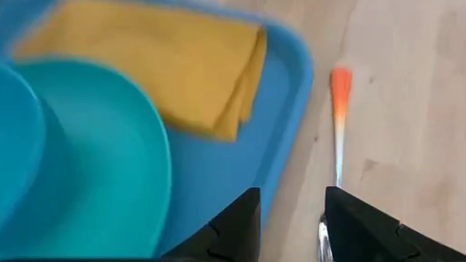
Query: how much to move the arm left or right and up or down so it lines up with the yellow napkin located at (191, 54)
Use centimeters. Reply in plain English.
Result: Correction is 8.1cm left and 4.0cm up.
